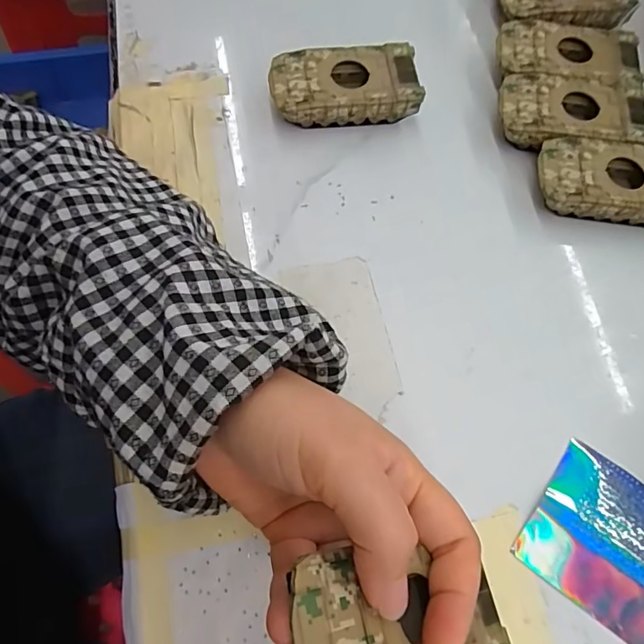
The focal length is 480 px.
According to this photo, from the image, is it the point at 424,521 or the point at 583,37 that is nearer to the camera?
the point at 424,521

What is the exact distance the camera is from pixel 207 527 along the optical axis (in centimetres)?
23.2

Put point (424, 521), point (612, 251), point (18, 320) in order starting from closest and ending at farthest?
point (424, 521) → point (18, 320) → point (612, 251)

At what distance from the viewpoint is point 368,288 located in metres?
0.294

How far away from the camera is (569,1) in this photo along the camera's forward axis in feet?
1.213

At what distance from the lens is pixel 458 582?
0.533 feet

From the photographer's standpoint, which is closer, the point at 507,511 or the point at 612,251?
the point at 507,511

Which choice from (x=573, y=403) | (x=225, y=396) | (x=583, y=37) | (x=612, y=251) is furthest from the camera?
(x=583, y=37)

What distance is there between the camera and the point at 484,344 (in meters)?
0.286

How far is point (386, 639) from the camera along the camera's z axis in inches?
5.83

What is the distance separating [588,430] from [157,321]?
0.787 feet

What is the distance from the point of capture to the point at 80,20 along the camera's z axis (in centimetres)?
113.9

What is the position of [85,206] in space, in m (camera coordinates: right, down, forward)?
(-0.114, -0.055, 0.231)

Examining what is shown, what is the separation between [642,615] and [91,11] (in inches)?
55.12

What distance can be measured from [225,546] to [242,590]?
0.073 ft

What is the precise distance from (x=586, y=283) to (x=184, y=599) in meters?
0.294

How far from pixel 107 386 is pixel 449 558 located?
13.8 centimetres

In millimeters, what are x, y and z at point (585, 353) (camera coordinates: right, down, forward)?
(158, 20, 289)

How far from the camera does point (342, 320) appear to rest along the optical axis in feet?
0.923

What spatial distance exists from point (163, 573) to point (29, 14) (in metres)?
1.379

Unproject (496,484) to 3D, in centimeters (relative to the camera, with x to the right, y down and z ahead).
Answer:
(9.4, 8.8, 25.5)

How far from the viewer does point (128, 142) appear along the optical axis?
315mm
